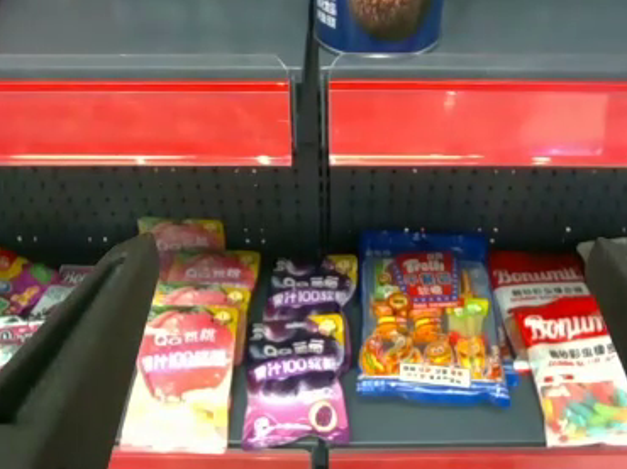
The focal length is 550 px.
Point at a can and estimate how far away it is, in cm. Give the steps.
Pixel: (378, 0)
Edges: (316, 10), (441, 10)
Size in pixels = 441 - 316 = 125 px
Actual size ~ 6.1 cm
Distance from the camera = focal length * actual size / size in pixels = 550 * 6.1 / 125 = 26.8 cm
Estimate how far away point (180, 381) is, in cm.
59.0
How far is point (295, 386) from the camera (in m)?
0.596
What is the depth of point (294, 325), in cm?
65.4
